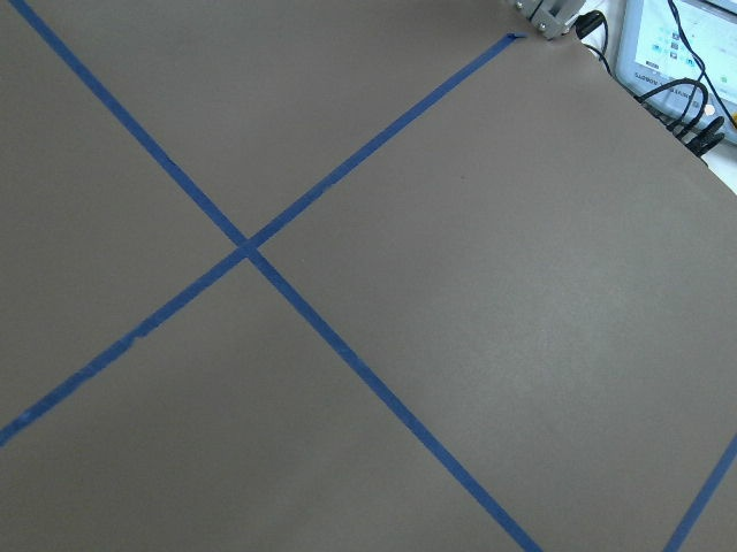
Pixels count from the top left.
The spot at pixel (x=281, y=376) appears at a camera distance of 39 cm.
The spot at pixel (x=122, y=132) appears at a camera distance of 42 cm.
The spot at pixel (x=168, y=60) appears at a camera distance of 45 cm.
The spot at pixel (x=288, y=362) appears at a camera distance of 39 cm.
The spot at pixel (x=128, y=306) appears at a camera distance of 38 cm.
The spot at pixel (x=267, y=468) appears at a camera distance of 37 cm.
